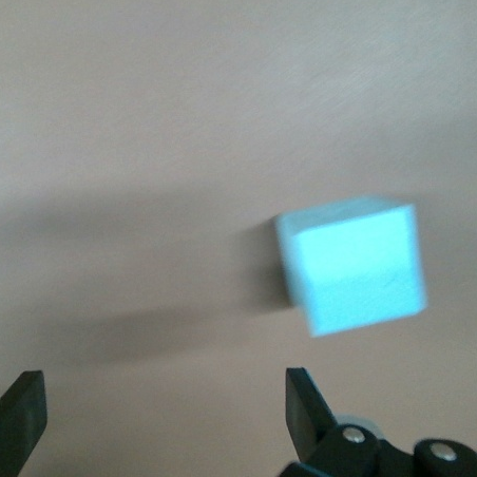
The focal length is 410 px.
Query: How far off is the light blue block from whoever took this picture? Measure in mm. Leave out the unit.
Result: 212
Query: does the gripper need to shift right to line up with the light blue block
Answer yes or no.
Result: yes
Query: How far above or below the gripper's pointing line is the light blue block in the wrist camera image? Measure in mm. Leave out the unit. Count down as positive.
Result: -40
